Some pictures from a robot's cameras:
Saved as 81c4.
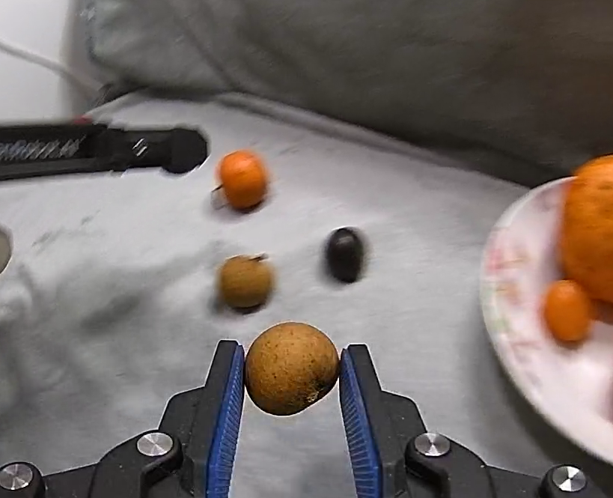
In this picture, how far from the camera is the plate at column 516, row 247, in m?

Approximately 0.210 meters.

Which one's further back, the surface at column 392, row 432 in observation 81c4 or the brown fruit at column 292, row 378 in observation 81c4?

The brown fruit at column 292, row 378 in observation 81c4.

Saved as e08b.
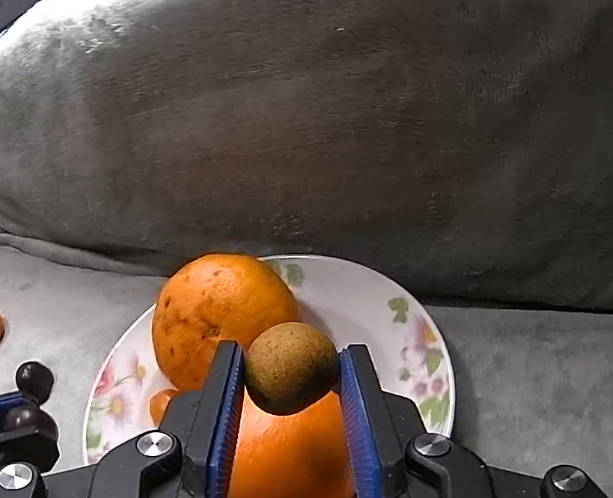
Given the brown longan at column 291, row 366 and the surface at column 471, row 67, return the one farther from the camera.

The surface at column 471, row 67.

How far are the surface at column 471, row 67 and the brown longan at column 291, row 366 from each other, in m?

Approximately 0.136 meters.

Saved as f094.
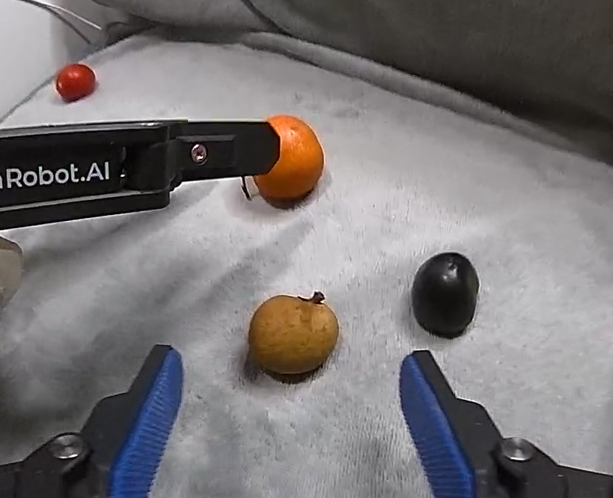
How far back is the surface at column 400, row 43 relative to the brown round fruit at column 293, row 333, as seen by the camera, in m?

Approximately 0.098 meters.

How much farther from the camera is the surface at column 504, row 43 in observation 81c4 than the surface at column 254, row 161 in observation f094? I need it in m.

0.071 meters.

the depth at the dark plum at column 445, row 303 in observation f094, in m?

Approximately 0.146 meters.

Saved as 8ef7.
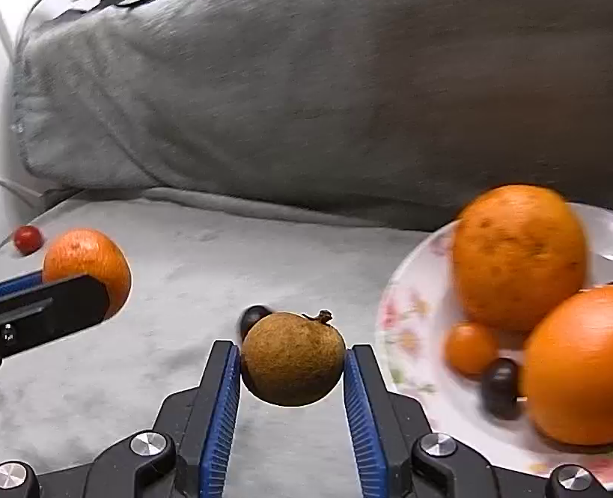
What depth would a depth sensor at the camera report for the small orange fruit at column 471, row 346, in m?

Approximately 0.204 meters.

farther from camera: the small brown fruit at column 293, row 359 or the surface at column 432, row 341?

The surface at column 432, row 341.

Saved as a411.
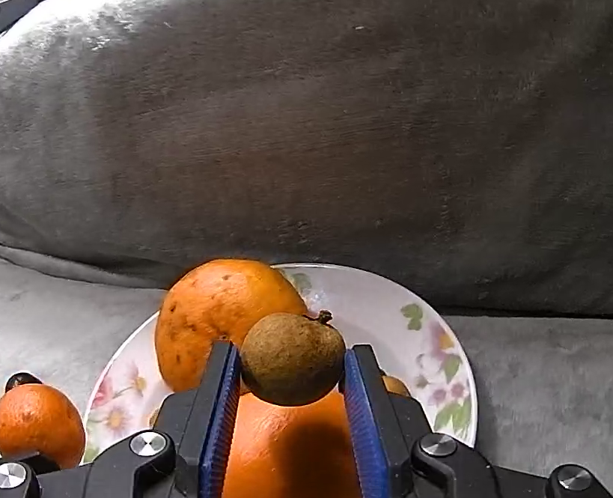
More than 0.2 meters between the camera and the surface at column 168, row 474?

No.

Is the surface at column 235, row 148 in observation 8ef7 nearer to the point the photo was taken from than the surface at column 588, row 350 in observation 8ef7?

No.

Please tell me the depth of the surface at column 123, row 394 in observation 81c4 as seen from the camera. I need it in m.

Approximately 0.209 meters.

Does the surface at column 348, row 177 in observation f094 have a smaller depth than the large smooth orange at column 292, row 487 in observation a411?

No.

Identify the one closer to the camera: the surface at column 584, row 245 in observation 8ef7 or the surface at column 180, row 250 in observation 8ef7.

The surface at column 584, row 245 in observation 8ef7.

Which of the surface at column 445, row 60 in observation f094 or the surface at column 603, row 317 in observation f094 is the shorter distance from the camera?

The surface at column 603, row 317 in observation f094.

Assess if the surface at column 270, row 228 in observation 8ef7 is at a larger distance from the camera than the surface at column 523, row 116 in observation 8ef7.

Yes.

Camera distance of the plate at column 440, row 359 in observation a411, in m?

Approximately 0.194 meters.

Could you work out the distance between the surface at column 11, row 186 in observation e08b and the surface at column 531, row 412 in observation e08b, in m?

Approximately 0.388 meters.

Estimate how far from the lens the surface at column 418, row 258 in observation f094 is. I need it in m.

Approximately 0.175 meters.

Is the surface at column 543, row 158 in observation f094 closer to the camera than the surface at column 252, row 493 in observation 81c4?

No.

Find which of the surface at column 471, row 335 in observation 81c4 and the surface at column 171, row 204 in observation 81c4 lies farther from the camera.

The surface at column 171, row 204 in observation 81c4.

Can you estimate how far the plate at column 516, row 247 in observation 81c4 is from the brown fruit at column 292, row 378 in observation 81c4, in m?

Approximately 0.148 meters.

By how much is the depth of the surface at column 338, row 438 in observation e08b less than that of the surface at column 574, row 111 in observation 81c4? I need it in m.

0.076 meters.

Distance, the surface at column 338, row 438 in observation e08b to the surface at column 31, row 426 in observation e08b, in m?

Approximately 0.110 meters.

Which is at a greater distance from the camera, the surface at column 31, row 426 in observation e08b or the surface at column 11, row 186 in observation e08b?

The surface at column 11, row 186 in observation e08b.

